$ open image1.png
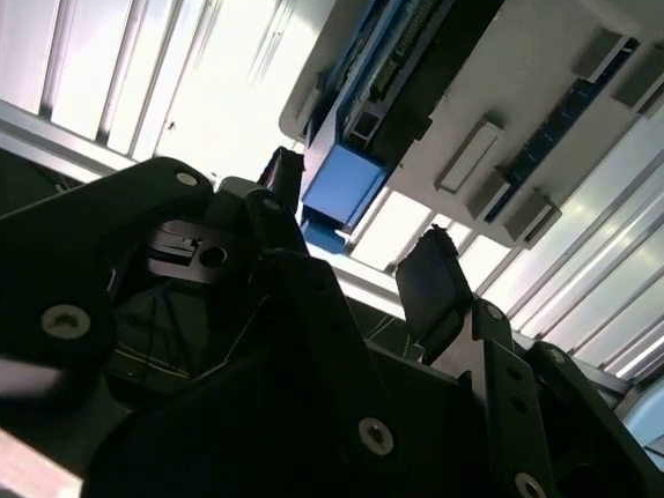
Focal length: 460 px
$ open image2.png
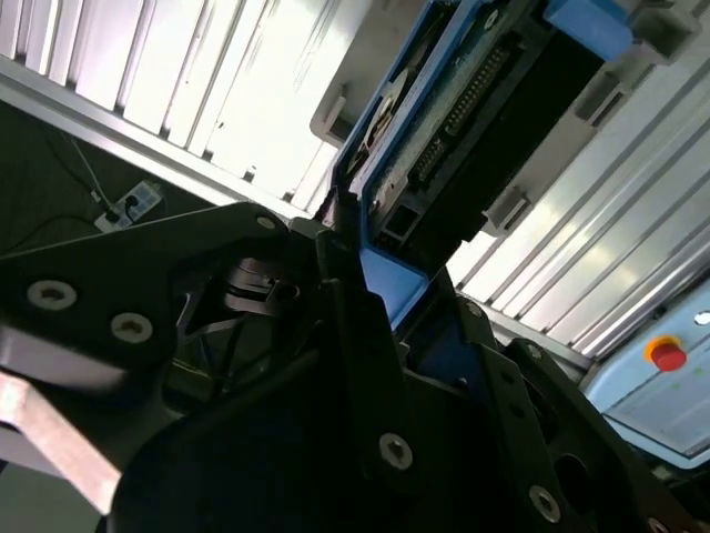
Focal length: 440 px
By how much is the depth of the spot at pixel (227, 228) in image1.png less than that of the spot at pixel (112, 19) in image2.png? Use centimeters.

23.1

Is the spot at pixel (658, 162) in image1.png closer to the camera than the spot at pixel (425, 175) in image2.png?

no

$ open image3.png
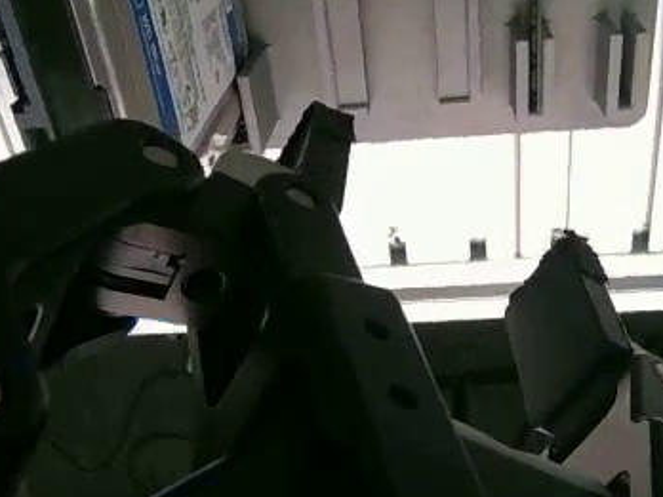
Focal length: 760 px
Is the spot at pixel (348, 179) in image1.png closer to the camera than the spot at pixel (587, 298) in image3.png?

no

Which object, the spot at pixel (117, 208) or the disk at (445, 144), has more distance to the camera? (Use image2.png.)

spot at pixel (117, 208)

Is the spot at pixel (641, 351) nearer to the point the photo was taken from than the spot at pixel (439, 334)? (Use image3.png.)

yes

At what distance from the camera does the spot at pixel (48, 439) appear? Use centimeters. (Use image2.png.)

6.1

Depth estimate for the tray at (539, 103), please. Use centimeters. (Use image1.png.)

29.8

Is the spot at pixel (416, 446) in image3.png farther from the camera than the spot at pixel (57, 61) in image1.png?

no

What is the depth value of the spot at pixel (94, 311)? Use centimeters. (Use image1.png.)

6.3

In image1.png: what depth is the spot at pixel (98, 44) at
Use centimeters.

28.7

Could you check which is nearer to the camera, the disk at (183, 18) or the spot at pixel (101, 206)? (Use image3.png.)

spot at pixel (101, 206)

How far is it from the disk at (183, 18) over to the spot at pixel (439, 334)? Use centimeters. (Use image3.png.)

120.1

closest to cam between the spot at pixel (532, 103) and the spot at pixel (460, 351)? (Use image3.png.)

spot at pixel (532, 103)

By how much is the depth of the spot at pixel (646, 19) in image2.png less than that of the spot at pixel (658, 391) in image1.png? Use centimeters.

9.6

